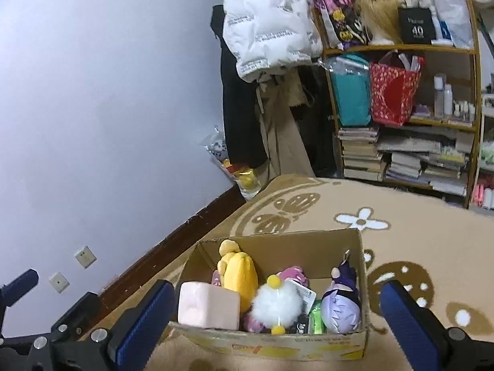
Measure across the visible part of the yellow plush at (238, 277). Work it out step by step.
Real size ≈ 10.2 cm
Edges: (229, 239), (246, 310)
Size in the image = √((246 − 229)² + (310 − 239)²) = 73 px
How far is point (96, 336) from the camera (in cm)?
6.1
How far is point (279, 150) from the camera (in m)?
1.24
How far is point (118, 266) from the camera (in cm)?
105.2
